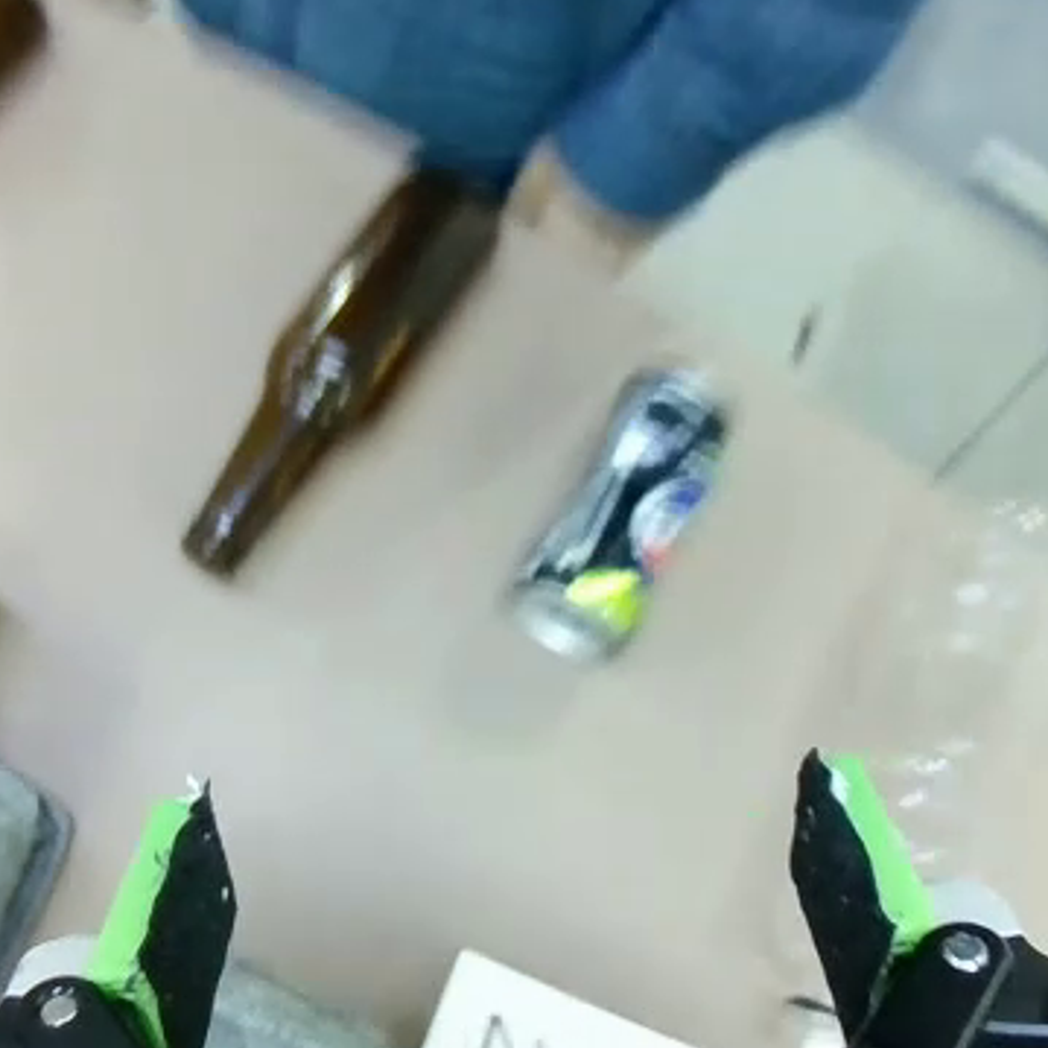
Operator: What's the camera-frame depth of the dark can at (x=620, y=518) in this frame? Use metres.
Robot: 0.413 metres
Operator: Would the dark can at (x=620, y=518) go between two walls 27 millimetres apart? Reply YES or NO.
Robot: NO
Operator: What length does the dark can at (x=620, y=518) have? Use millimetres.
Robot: 128 millimetres
